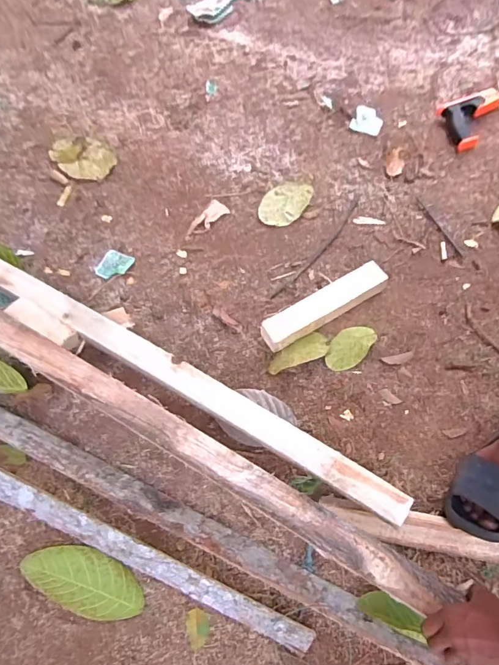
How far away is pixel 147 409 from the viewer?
0.693 m

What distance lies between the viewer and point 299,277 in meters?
0.984

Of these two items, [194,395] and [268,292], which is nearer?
[194,395]

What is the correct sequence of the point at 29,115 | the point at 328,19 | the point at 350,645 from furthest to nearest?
the point at 328,19 > the point at 29,115 > the point at 350,645

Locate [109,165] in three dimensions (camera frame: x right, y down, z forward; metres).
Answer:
(-0.334, -0.353, 1.160)

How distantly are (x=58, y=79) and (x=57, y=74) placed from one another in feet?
0.060

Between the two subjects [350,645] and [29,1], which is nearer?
[350,645]

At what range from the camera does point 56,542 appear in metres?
0.690

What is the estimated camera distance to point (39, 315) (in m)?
0.872

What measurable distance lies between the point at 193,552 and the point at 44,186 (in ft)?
3.014

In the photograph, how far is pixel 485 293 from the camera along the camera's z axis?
0.948 m

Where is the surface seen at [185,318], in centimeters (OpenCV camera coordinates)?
(-13.6, -0.6, 93.9)

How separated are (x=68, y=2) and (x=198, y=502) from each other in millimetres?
1414

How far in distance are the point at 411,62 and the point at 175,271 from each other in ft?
2.715

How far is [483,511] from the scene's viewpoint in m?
0.656

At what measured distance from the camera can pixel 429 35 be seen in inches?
53.29

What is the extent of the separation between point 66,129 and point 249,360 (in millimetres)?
776

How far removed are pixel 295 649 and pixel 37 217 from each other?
107.3 cm

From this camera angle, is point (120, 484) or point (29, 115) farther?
point (29, 115)

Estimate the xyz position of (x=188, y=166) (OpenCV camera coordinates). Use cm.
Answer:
(-14.5, -35.1, 115.8)

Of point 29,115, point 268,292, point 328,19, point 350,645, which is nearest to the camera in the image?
point 350,645

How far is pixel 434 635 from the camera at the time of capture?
452mm

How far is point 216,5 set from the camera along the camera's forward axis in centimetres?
144.5
